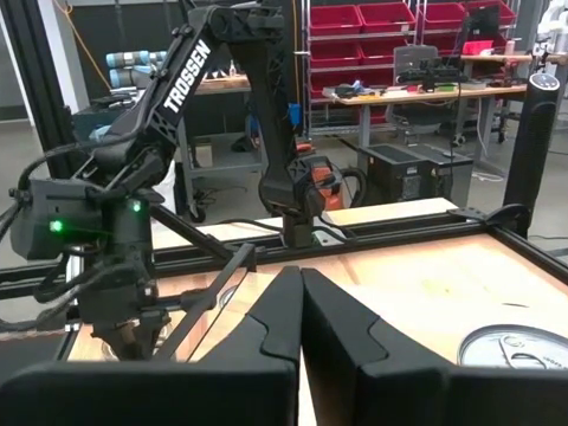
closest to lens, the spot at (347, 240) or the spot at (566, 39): The spot at (347, 240)
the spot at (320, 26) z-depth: 404.8 cm
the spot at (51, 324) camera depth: 38.5 cm
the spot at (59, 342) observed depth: 51.8 cm
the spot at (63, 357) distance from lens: 48.6 cm
